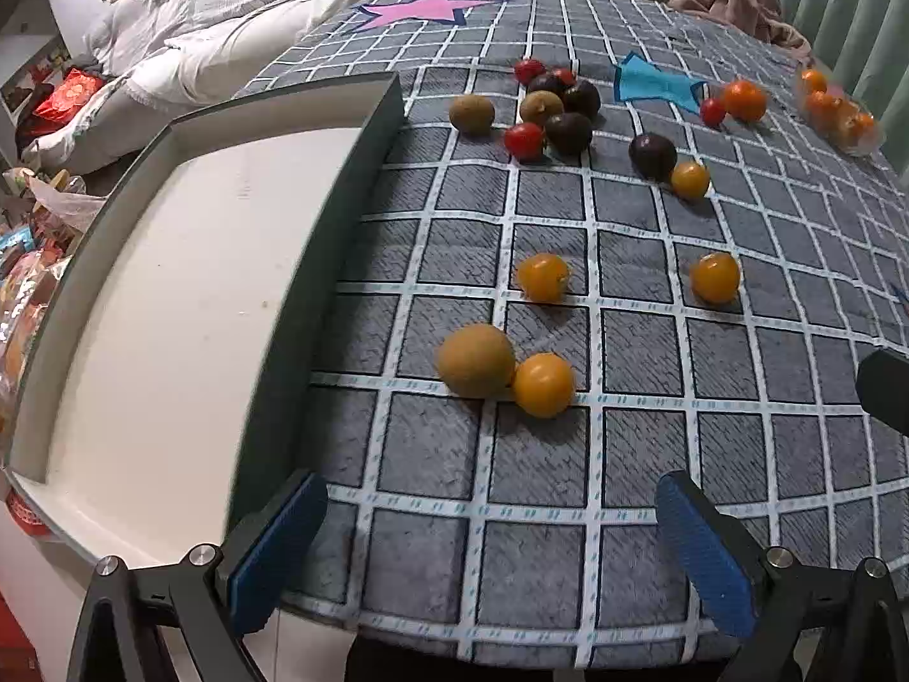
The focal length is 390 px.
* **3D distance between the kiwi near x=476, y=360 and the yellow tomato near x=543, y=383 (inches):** 1
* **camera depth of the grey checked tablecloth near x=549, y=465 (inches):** 5
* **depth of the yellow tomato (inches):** 5
